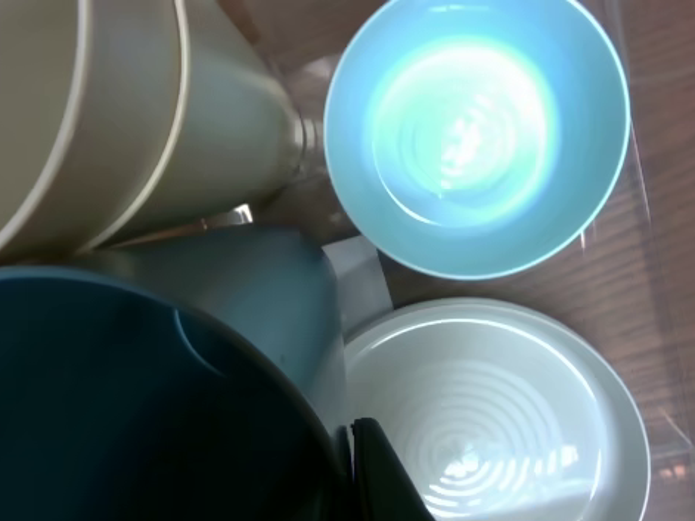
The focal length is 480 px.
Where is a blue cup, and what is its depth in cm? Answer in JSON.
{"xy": [475, 120], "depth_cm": 22.4}
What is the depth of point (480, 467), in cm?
27.8
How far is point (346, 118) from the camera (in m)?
0.208
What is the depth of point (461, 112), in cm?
22.4
